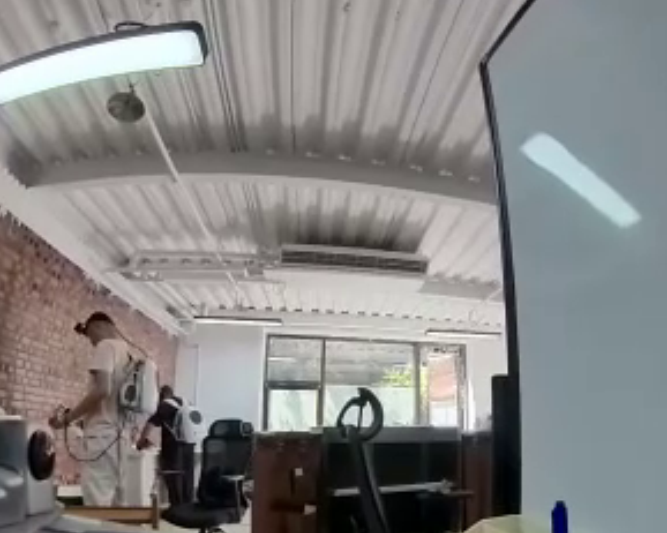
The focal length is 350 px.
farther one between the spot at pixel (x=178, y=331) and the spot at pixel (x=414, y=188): The spot at pixel (x=178, y=331)
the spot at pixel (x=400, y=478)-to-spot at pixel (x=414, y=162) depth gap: 1.0 m
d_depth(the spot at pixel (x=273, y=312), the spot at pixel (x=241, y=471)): 2.3 m
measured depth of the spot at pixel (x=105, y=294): 3.6 m
